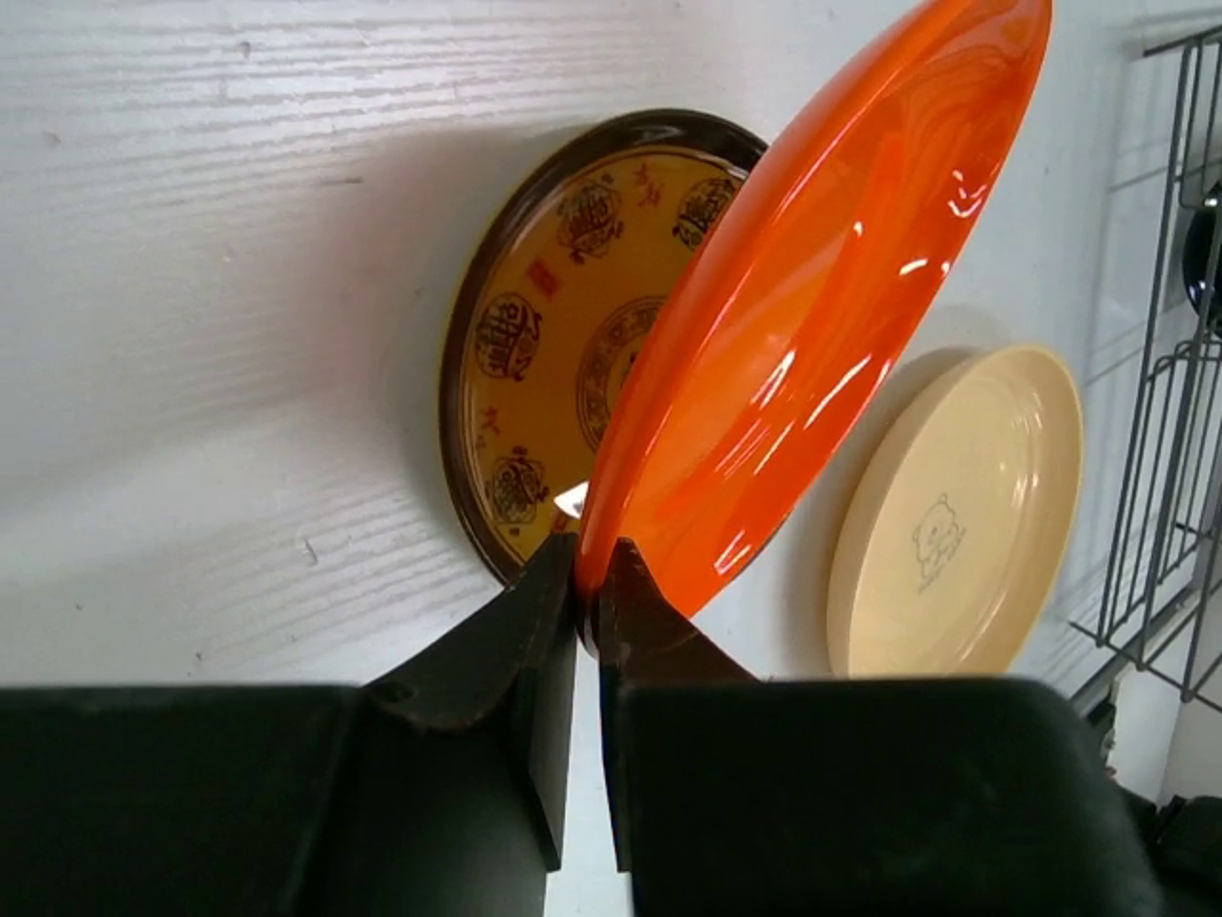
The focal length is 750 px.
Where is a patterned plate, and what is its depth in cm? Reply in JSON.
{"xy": [526, 325], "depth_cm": 19.8}
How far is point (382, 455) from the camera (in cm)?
18.7
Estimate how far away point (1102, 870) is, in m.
0.029
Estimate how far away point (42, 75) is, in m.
0.131
